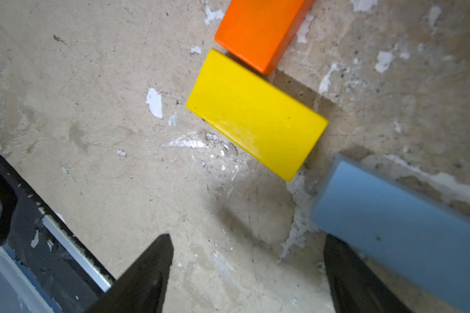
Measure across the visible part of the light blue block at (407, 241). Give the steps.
True size ~ 2.9 cm
Edge pixels: (391, 270), (432, 200)
Size in pixels = sqrt((432 - 391)**2 + (270 - 200)**2) = 81 px
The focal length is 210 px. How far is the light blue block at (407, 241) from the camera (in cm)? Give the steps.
Depth = focal length * true size / size in pixels = 210 * 2.9 / 81 = 7.5 cm
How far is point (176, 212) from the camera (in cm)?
13.0
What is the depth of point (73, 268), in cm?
16.8
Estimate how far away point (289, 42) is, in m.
0.096
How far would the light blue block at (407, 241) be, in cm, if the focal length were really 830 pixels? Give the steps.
Depth = focal length * true size / size in pixels = 830 * 2.9 / 81 = 29.7 cm
